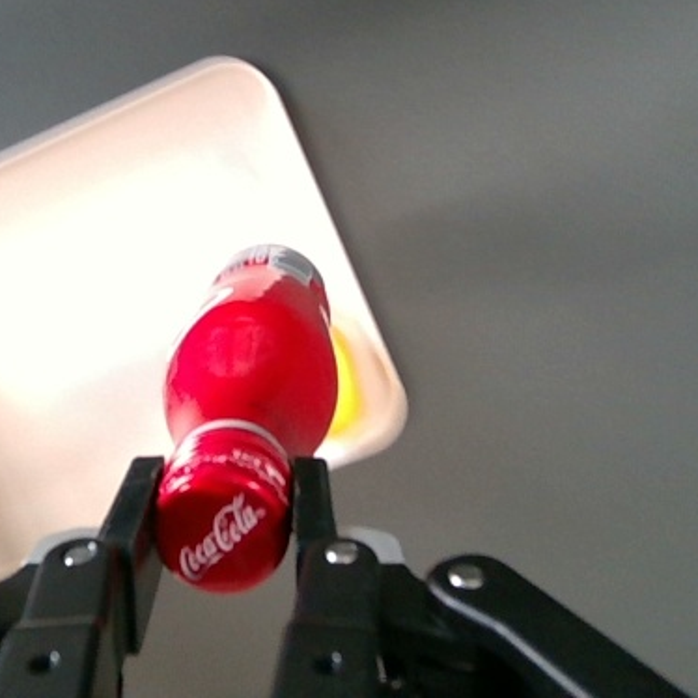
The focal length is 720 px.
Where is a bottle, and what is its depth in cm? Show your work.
Pixel: (249, 381)
Edge pixels: (166, 413), (328, 423)
Apparent size = √((328 - 166)² + (423 - 413)²) = 162 px
True size ≈ 4.2 cm
Distance = focal length × true size / apparent size = 720 × 4.2 / 162 = 18.7 cm
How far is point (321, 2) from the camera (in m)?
0.429
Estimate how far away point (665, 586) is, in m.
0.468
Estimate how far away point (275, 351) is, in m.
0.177
